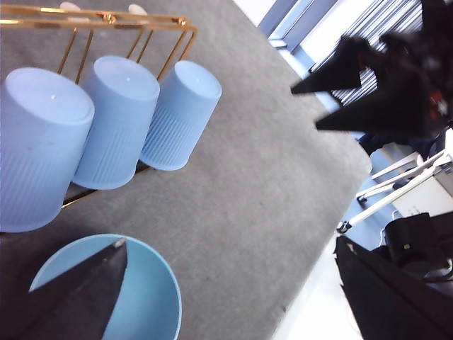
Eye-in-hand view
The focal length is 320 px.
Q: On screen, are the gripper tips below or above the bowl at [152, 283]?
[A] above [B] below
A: [A]
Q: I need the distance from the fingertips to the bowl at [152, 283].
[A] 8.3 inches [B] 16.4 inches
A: [A]
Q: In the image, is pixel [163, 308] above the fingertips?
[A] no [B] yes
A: [A]
